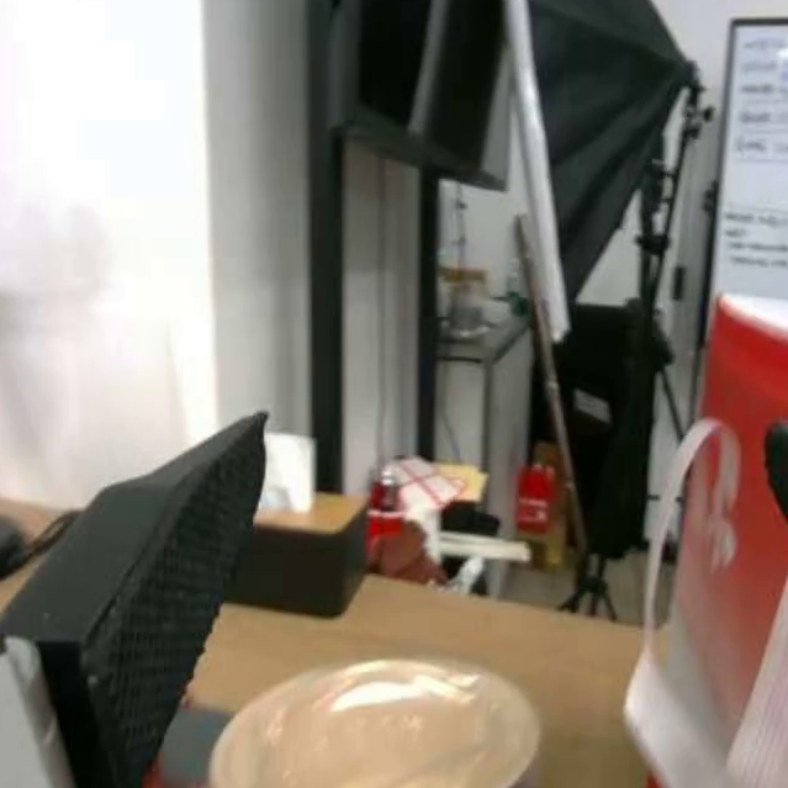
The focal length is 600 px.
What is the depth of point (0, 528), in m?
0.74
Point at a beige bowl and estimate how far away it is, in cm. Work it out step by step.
Location: (387, 736)
Edges: (214, 751), (539, 730)
Size in the image = sqrt((539 - 214)^2 + (751 - 730)^2) = 326 px
True size: about 21.6 cm
Distance from the camera = focal length * true size / size in the image = 600 * 21.6 / 326 = 39.8 cm
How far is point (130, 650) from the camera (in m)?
0.08
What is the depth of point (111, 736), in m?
0.07
